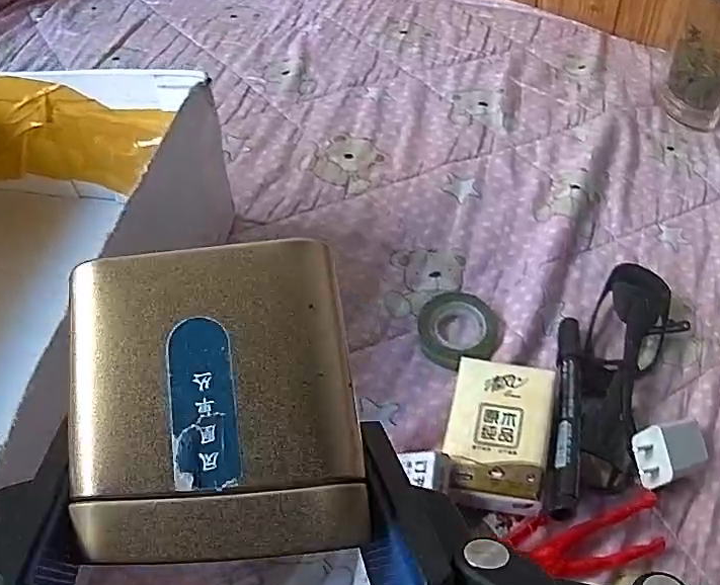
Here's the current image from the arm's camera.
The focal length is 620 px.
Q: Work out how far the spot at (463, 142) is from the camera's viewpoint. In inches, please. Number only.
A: 18.6
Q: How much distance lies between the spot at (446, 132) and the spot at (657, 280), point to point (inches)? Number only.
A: 8.0
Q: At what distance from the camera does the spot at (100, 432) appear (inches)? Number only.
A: 3.5
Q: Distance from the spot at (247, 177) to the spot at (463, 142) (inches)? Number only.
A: 6.7
